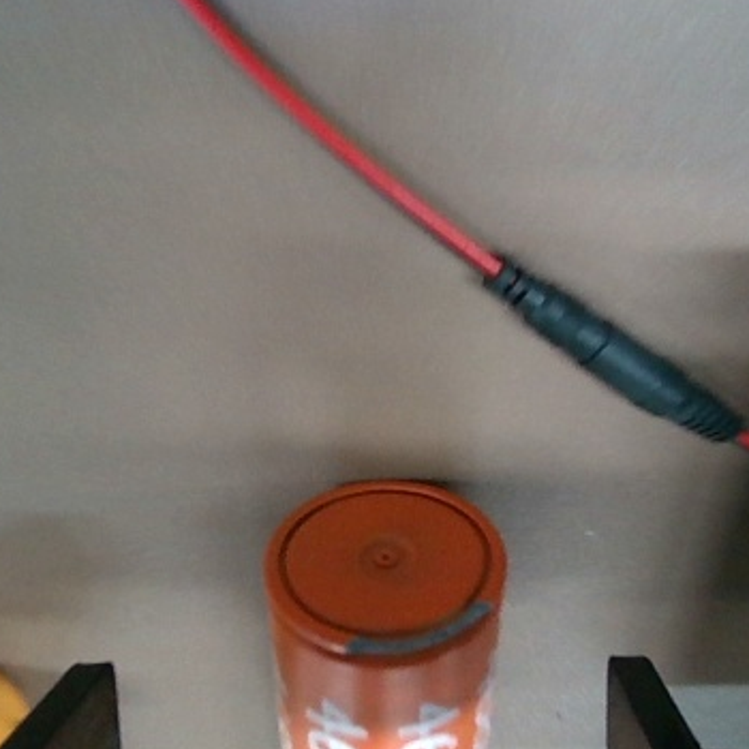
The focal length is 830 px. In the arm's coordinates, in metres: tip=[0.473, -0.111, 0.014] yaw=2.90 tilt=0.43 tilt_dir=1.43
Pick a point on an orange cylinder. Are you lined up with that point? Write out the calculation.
Orange cylinder: at (381, 690)
Spot straight below the gripper: (367, 678)
Gap right in the image ≈ 0.003 m
Gap up in the image ≈ 0.017 m
Image right, in the arm's axes = (cos(yaw), sin(yaw)) = (cos(2.90), sin(2.90)) = (-0.971, 0.239)
Image up, in the arm's axes = (-sin(yaw), cos(yaw)) = (-0.239, -0.971)
Move = gap right * image right + gap up * image up = 0.003 * (-0.971, 0.239) + 0.017 * (-0.239, -0.971) = (-0.007, -0.016) m
Goal = tip + move = (0.473, -0.111) + (-0.007, -0.016) = (0.466, -0.127) m
Distance to move = sqrt((-0.007)^2 + (-0.016)^2) = 0.017 m
Lined up (within 0.02 m)? 0.017 < 0.02, so yes
